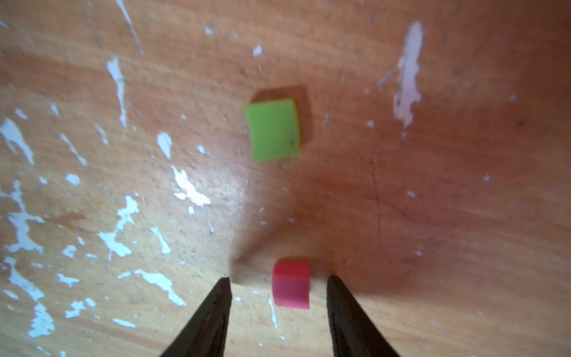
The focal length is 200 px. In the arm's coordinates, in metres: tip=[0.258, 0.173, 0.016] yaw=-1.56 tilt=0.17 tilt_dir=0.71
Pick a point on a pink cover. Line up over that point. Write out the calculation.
Pink cover: pixel (291, 286)
Going straight down, the gripper lands at: (280, 288)
Gap right in the picture ≈ 0.005 m
Gap up in the picture ≈ 0.006 m
Picture right, in the arm's axes = (cos(yaw), sin(yaw)) = (cos(-1.56), sin(-1.56)) = (0.011, -1.000)
Picture up, in the arm's axes = (-sin(yaw), cos(yaw)) = (1.000, 0.011)
Move = gap right × picture right + gap up × picture up = 0.005 × (0.011, -1.000) + 0.006 × (1.000, 0.011) = (0.006, -0.005) m
Target = tip + move = (0.258, 0.173) + (0.006, -0.005) = (0.264, 0.168) m
Length of the move = √(0.006² + (-0.005)²) = 0.008 m
Lined up before the move (within 0.02 m)? 0.008 < 0.02, so yes
